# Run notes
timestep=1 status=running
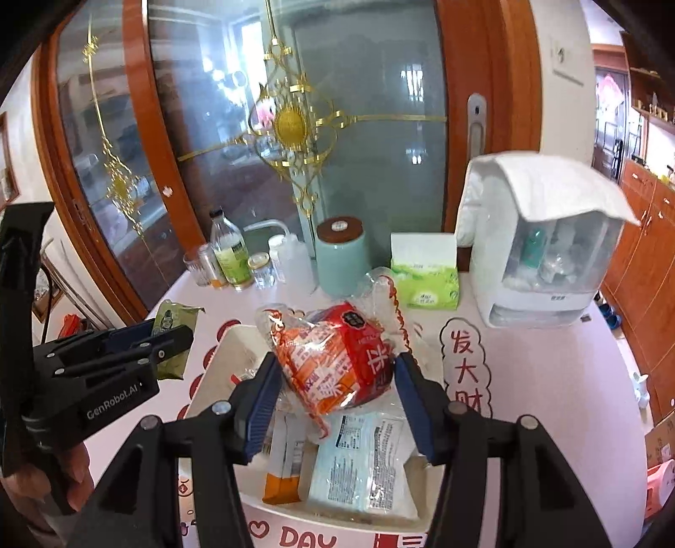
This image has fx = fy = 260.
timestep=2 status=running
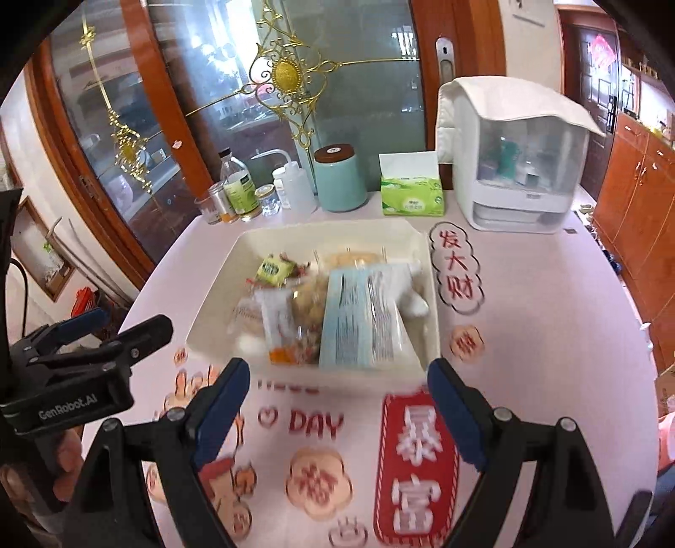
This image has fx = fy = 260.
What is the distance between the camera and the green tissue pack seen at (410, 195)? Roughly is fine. around 19 inches
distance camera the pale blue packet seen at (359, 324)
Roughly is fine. around 11 inches
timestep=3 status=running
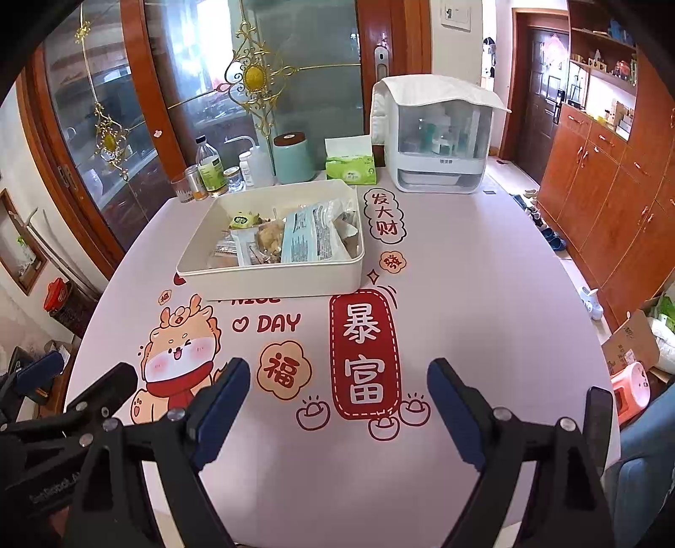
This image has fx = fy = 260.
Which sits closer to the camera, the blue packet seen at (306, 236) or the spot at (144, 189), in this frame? the blue packet seen at (306, 236)
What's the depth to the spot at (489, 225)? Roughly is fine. around 20 inches
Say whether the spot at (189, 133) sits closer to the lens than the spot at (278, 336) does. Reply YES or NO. NO
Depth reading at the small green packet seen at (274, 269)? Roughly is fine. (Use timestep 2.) around 16 inches
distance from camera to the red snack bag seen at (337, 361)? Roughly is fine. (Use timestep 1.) around 4 inches
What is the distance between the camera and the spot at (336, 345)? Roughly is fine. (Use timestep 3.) around 15 inches
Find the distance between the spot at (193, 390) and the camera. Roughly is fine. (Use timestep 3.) around 13 inches
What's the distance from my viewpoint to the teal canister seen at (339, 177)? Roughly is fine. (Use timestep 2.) around 20 inches
